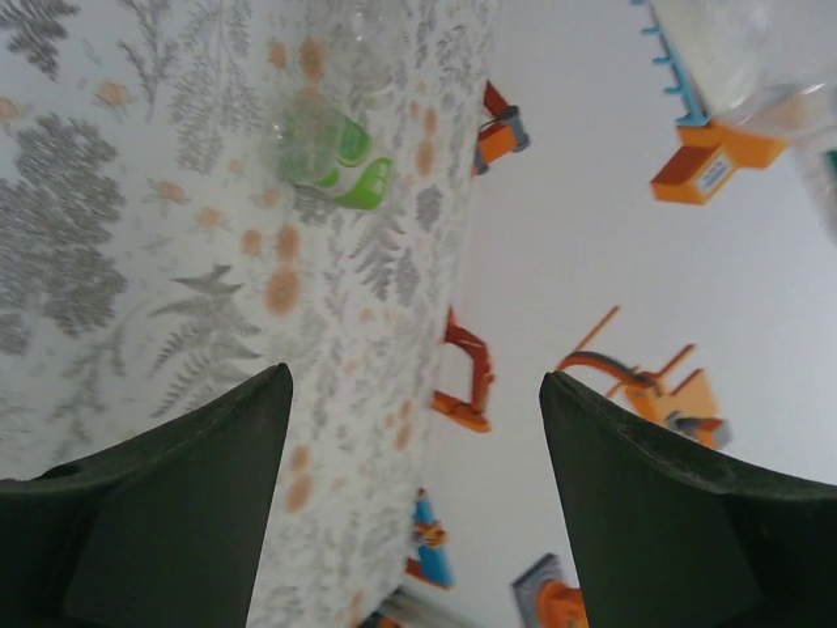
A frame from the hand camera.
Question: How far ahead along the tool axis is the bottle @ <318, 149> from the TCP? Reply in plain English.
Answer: 0.252 m.

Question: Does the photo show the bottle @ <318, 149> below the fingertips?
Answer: No.

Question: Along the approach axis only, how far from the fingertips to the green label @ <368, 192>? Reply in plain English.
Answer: 0.264 m in the pointing direction.

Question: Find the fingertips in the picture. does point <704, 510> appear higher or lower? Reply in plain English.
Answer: Point <704, 510> is lower in the picture.

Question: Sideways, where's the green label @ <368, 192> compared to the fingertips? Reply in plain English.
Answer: 0.043 m left, more or less.

